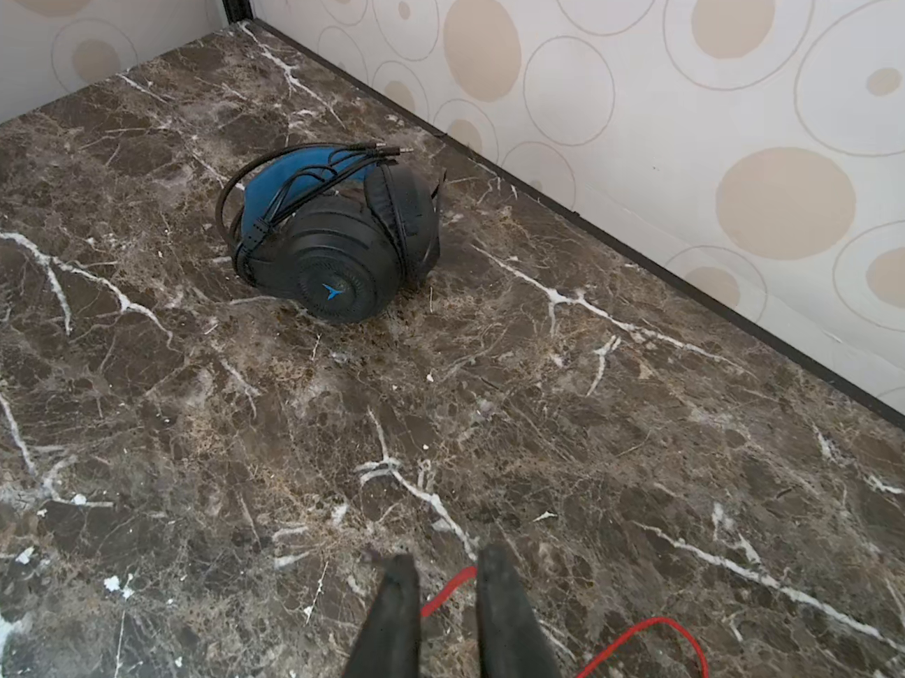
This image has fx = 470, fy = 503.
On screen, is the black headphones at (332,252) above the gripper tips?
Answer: yes
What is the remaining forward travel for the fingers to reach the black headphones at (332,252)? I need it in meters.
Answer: 0.275
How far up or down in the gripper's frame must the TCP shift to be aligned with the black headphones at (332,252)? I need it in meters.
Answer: down: 0.041
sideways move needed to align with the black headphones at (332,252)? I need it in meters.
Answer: left: 0.085
